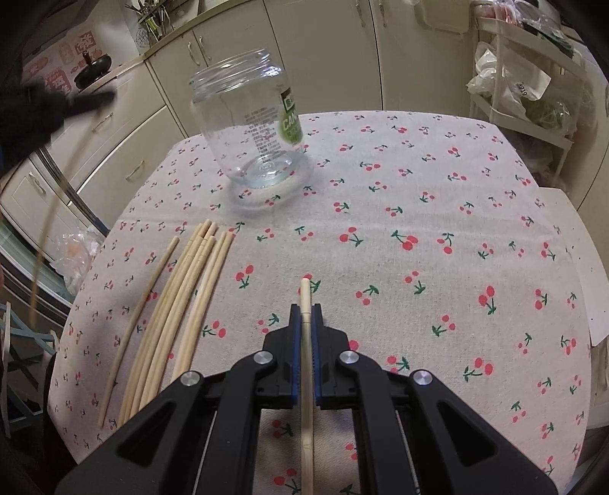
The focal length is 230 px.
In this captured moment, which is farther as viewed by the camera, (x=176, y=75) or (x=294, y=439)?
(x=176, y=75)

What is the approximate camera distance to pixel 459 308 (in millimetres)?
110

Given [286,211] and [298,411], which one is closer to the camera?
[298,411]

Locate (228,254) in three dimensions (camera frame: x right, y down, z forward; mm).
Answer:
(-60, -1, 173)

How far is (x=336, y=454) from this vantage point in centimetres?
8.3

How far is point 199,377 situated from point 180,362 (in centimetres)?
8.7

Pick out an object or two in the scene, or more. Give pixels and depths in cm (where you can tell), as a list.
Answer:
- glass jar [251, 126]
- cherry-print tablecloth [438, 213]: 14.9 cm

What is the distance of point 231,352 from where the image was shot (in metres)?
0.127

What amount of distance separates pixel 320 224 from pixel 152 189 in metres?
0.257

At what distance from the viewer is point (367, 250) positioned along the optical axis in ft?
0.481

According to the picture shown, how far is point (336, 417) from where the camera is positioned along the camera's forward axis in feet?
0.313

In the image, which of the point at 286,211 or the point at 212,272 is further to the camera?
the point at 286,211

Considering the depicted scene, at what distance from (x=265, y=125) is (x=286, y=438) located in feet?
0.662

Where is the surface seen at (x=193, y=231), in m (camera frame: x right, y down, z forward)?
(-0.104, -0.022, 0.197)

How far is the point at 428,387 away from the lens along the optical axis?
0.055 metres

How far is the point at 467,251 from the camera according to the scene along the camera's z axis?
0.128m

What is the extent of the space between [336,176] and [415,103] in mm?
794

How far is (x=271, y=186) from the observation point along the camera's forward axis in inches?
8.15
